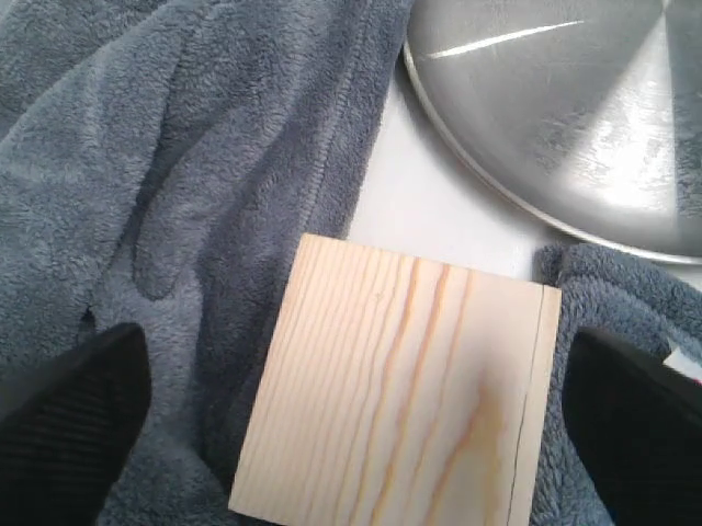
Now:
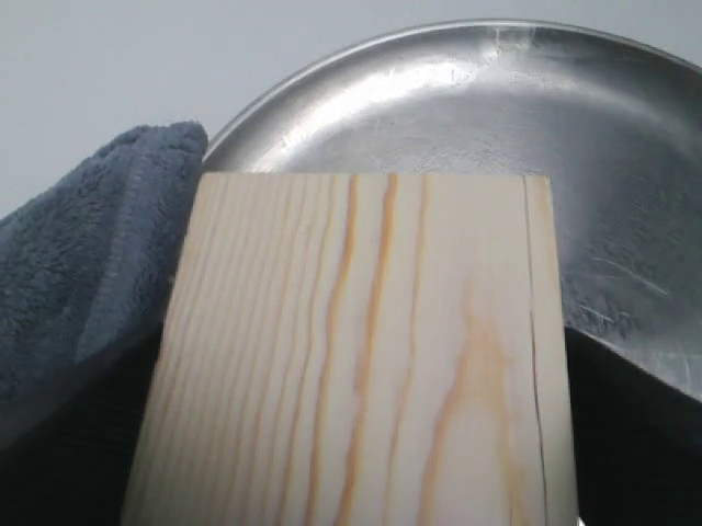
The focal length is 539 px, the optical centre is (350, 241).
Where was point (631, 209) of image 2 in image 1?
out of view
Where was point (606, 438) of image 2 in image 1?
on the gripper
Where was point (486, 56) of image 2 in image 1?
out of view
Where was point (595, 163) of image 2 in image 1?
out of view
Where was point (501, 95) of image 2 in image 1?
out of view
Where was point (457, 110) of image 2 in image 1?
out of view
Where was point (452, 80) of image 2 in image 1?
out of view
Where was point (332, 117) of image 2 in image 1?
out of view
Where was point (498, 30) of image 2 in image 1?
out of view
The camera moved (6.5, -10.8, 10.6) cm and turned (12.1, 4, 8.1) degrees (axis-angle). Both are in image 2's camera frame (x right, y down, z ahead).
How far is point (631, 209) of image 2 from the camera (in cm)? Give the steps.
In image 1: out of view, so can't triangulate
Depth by eye ~ 21.4 cm
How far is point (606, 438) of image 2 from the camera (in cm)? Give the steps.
In image 1: it moves with the camera, so can't triangulate
Depth by eye ~ 7.3 cm
